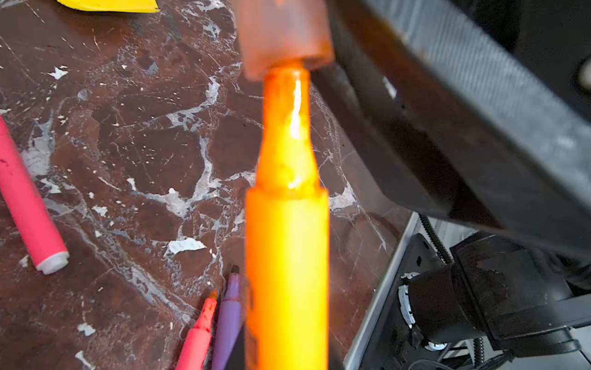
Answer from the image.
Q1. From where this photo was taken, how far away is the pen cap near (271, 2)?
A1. about 4.5 cm

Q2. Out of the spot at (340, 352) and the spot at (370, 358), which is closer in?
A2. the spot at (340, 352)

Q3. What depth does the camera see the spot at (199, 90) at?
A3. about 31.0 cm

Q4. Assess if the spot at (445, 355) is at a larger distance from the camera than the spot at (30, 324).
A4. yes

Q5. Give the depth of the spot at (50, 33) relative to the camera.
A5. about 23.8 cm

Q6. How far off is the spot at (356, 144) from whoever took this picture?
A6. about 8.0 cm

